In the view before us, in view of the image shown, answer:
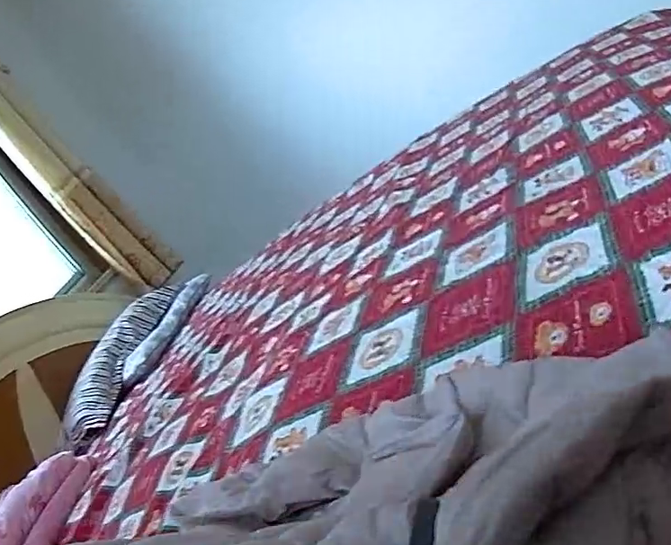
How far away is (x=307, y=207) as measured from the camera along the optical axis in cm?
245.5

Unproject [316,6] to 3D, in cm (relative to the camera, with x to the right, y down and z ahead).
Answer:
(-12.7, -106.2, 203.0)

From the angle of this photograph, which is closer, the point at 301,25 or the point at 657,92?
the point at 657,92

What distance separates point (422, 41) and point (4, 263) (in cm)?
177.7

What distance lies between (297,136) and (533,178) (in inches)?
71.59

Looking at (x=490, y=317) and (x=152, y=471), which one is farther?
(x=152, y=471)

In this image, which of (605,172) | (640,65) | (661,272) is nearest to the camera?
(661,272)

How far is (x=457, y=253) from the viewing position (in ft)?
1.86

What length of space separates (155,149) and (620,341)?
253.3 centimetres

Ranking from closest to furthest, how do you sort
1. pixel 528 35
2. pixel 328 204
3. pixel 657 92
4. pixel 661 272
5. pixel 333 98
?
pixel 661 272 → pixel 657 92 → pixel 328 204 → pixel 528 35 → pixel 333 98

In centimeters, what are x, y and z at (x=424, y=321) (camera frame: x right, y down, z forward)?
(8.1, 4.4, 49.3)

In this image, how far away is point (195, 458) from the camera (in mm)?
682

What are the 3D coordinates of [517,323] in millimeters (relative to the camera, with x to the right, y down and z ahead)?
(134, 36, 391)

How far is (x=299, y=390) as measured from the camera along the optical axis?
565mm

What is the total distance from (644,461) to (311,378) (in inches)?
19.77

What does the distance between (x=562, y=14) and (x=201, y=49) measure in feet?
4.79

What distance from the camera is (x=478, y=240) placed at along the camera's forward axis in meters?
0.56

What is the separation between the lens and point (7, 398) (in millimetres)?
1463

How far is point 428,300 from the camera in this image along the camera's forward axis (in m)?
0.52

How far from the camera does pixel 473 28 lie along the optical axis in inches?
75.59

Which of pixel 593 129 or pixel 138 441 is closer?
pixel 593 129

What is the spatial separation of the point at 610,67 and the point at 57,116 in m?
2.33

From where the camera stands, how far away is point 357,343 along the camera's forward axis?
1.809ft
